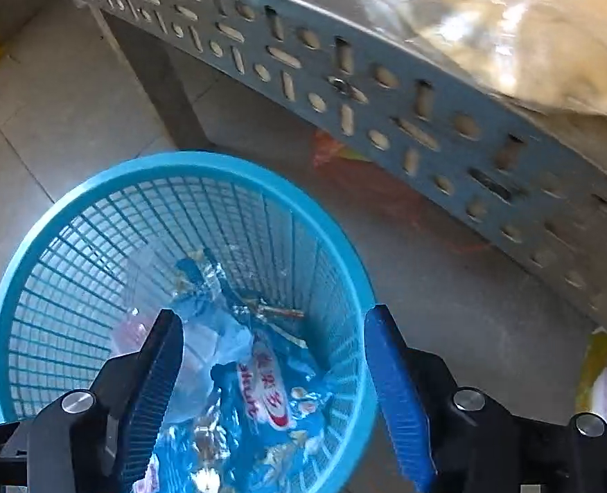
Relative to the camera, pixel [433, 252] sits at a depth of 44.2 cm.
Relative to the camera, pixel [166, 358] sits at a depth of 10.2 cm.
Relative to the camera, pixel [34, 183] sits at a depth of 52.6 cm.
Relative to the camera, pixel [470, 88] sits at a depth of 8.9 cm.
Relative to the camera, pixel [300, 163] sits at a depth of 49.2 cm.
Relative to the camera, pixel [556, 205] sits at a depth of 9.6 cm.
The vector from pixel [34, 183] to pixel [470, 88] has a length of 61.4 cm.
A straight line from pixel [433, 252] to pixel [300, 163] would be 18.4 cm long.
